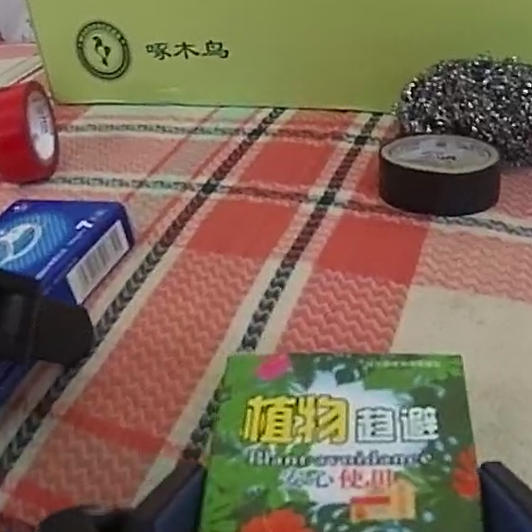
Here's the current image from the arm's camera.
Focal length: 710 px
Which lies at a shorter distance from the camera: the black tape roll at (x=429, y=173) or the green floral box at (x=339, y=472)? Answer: green floral box
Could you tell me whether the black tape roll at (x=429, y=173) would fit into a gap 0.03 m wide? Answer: no
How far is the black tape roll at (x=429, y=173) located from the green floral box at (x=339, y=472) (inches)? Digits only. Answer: 5.7
